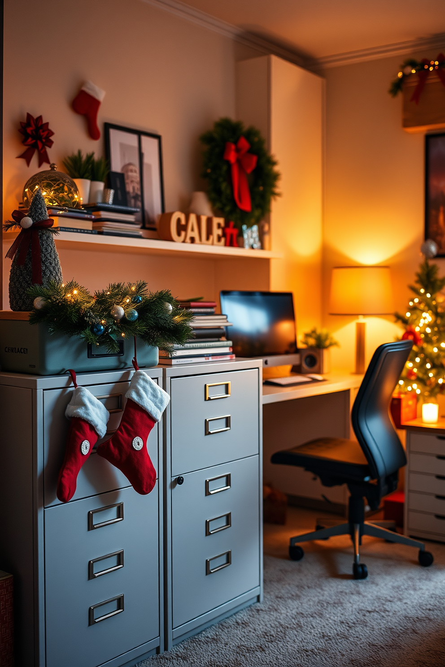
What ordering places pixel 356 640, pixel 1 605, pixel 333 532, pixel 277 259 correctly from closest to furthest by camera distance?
pixel 1 605
pixel 356 640
pixel 333 532
pixel 277 259

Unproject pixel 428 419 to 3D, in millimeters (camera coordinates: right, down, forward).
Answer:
(1062, 446, 3369)

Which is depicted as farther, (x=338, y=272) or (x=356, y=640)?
(x=338, y=272)

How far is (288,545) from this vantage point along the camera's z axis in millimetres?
3213

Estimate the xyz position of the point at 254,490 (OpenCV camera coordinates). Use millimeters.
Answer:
(129, 630, 2623)

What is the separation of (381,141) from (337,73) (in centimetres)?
54

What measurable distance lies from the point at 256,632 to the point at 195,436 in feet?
2.48

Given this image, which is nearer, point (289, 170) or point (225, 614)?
point (225, 614)

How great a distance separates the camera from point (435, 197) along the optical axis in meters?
3.72

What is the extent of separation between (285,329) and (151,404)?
1.58 m

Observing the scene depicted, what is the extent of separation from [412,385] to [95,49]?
229cm

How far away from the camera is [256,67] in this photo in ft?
11.8

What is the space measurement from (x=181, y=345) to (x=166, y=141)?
1400 mm

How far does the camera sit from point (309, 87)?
154 inches

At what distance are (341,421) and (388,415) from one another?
21.7 inches

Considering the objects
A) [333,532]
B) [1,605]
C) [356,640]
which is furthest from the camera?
[333,532]

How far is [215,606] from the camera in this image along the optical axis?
2.43 m

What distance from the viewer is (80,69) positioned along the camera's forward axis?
9.25ft

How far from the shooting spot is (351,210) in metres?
4.02

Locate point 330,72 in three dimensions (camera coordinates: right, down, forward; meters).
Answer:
(0.67, -1.62, 4.06)

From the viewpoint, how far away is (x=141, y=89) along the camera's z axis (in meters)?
3.12

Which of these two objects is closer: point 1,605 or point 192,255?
point 1,605

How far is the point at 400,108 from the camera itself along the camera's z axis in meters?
3.80
